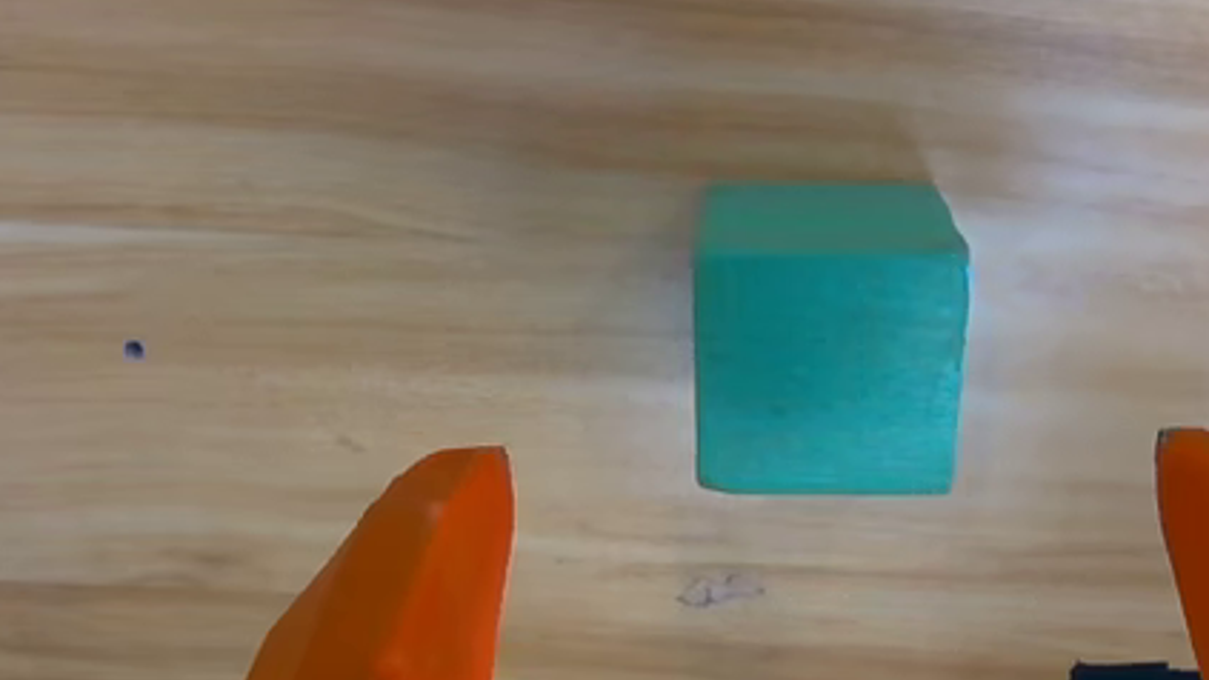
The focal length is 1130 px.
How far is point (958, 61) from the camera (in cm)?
18.7
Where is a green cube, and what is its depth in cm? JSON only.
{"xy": [830, 287], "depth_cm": 16.2}
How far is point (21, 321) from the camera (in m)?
0.208
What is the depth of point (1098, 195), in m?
0.197
